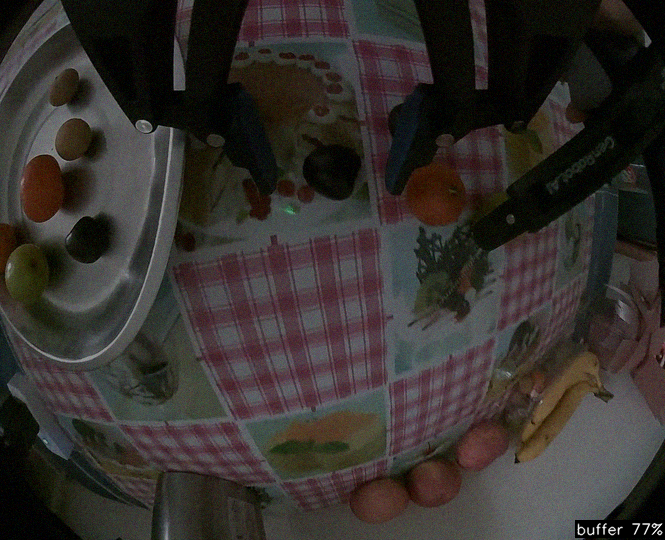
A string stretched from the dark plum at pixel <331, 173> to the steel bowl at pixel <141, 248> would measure 11.1 centimeters.
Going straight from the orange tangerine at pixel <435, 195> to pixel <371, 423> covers 19.5 centimeters.
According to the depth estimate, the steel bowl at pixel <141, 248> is 11.0 centimeters from the camera.
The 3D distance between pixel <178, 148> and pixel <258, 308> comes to 9.8 centimeters.
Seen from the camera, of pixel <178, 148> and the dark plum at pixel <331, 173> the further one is the dark plum at pixel <331, 173>.
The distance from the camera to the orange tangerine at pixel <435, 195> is 12.8 centimeters.
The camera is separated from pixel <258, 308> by 14.4 centimeters.
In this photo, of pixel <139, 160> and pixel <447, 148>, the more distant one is pixel <447, 148>.
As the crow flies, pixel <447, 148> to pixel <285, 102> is 11.1 centimeters.
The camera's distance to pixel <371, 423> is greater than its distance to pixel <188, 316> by 5.7 centimeters.
